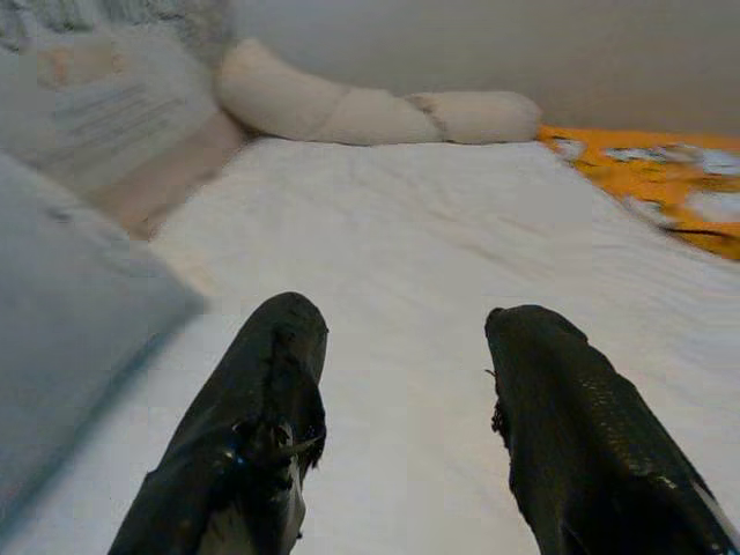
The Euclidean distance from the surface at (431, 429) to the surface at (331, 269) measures 10.5in.
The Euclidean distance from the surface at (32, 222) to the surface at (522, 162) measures 33.9in.
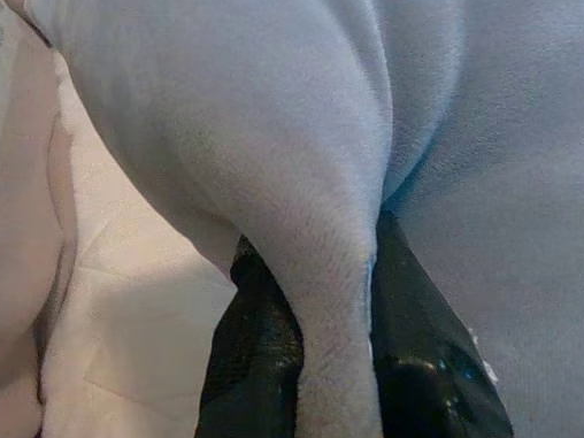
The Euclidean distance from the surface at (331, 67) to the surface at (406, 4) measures 1.2in.
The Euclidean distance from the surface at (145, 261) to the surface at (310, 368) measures 15.3in.
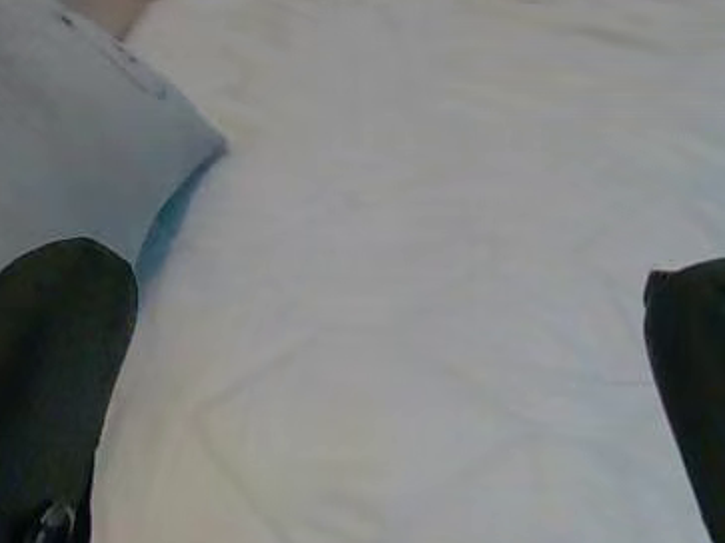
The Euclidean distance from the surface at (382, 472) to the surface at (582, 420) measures 3.6in.
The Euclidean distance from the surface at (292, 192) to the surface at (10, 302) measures 18.2in.
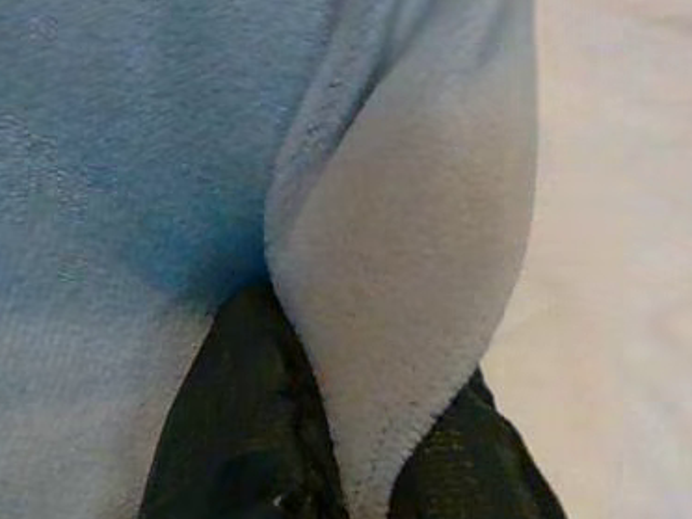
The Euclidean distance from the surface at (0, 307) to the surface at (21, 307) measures 0.1in.
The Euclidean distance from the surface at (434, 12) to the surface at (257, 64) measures 0.9in.
